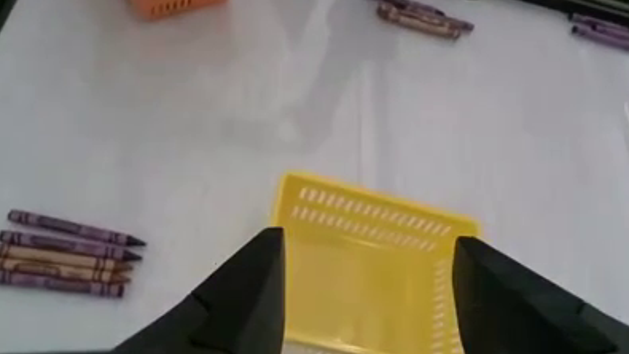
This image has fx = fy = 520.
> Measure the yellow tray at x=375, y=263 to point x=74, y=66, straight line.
0.295 meters
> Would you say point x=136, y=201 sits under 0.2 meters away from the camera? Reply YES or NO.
NO
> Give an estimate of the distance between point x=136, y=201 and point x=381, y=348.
0.211 meters
